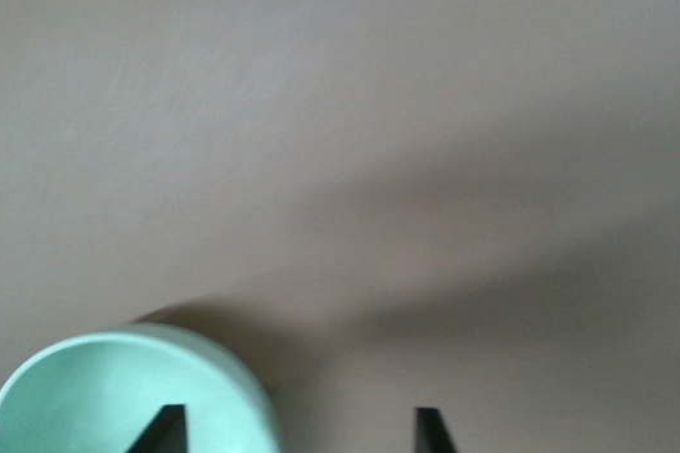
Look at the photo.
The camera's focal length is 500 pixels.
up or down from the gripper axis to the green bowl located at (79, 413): down
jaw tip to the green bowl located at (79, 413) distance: 0.150 m
